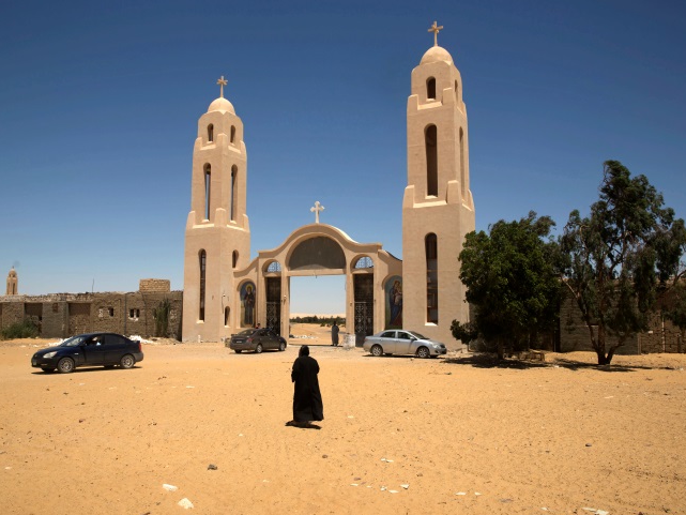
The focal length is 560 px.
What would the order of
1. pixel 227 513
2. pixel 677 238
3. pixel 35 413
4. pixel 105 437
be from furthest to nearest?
pixel 677 238, pixel 35 413, pixel 105 437, pixel 227 513

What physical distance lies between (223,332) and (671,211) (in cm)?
2419

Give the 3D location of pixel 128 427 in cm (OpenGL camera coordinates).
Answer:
(-377, -300, -964)

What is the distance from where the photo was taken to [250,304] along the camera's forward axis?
113 feet

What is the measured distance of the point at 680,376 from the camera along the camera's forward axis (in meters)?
18.0

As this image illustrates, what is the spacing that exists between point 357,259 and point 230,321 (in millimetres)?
9412

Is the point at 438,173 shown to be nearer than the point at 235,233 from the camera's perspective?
Yes

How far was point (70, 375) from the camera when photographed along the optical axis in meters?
17.1

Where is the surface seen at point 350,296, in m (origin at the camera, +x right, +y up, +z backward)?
(0.40, -2.13, -30.67)

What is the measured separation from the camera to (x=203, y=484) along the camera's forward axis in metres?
6.83

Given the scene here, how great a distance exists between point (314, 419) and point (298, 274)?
74.1 ft

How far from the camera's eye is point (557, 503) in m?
6.30

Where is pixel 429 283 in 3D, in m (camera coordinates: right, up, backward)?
(4.37, -1.30, -28.27)

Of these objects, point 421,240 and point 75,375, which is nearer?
point 75,375

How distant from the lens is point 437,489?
676cm

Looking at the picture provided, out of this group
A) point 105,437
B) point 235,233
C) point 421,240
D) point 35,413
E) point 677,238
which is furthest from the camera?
point 235,233

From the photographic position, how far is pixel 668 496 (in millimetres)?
6505

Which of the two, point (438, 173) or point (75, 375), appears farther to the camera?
point (438, 173)

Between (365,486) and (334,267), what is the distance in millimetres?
24816

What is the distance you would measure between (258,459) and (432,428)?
3.48m

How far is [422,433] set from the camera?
9623 millimetres

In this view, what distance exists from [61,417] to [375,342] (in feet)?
52.5

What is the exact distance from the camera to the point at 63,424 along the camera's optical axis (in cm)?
980
